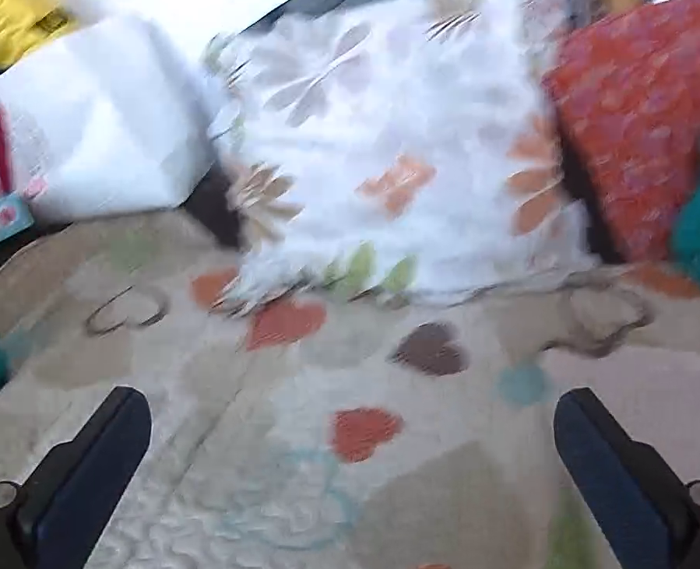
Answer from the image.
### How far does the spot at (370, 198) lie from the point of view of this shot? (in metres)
0.518 metres

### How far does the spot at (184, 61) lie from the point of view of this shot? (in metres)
0.747 metres

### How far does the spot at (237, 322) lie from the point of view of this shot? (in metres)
0.509 metres

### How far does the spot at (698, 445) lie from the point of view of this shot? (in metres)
0.258 metres

